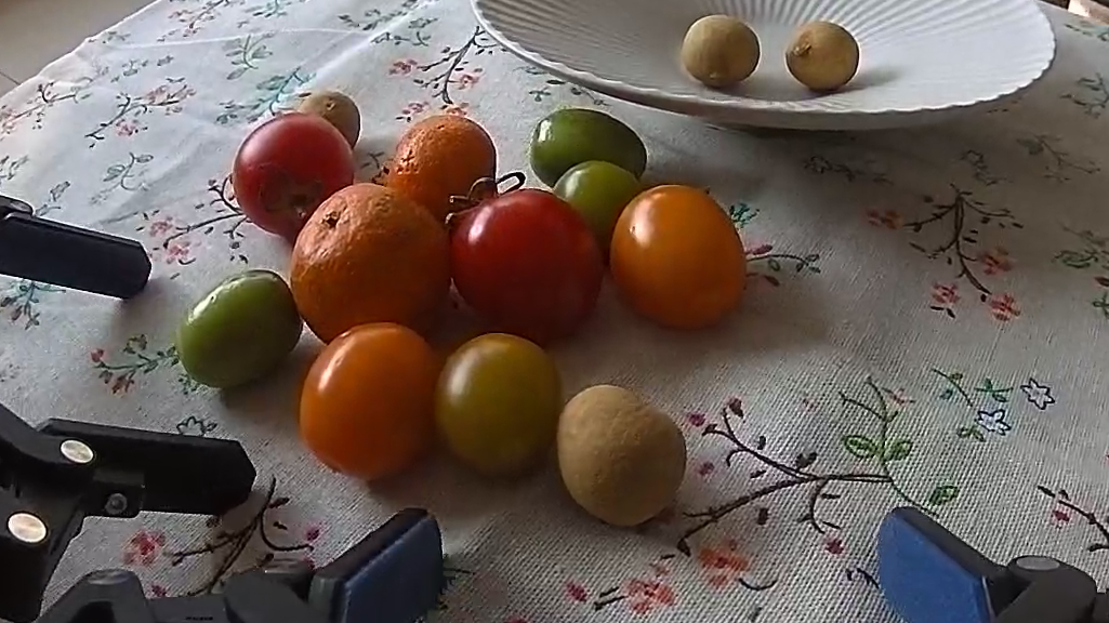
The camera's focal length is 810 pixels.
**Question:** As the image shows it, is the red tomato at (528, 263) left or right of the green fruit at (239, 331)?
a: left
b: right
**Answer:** b

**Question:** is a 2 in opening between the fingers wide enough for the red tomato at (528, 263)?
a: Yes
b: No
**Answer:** a

